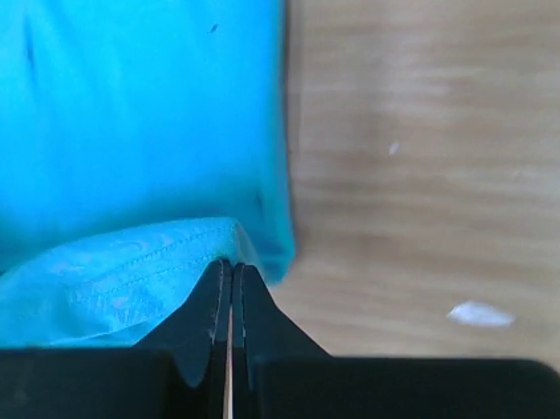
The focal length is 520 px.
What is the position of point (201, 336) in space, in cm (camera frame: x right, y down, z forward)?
(-1.4, 2.2, 9.0)

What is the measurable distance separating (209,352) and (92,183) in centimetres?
14.6

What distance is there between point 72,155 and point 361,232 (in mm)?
121

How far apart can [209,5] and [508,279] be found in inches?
5.23

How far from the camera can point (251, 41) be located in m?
0.174

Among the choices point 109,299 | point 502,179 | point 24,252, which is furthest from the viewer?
point 24,252

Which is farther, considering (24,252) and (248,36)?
(24,252)

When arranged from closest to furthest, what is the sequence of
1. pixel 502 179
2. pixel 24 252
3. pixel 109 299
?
pixel 502 179 < pixel 109 299 < pixel 24 252

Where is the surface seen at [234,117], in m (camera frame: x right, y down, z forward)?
(-0.016, -0.032, 0.182)

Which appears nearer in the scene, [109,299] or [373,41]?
[373,41]

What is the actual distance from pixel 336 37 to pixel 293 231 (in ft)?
0.220

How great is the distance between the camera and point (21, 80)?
0.690 feet

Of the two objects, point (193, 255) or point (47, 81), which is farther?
point (47, 81)

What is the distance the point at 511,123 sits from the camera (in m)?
0.158

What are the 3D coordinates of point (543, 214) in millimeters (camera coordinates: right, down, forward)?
(78, 1, 160)

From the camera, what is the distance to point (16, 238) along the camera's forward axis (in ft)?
0.750

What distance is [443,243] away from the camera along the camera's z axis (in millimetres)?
172

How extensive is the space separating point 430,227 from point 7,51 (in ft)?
0.597

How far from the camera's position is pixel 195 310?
103mm

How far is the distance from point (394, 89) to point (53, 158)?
0.460ft

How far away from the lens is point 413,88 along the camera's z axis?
0.164 m

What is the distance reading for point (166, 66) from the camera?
7.38 inches

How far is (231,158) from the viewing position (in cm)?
18.5
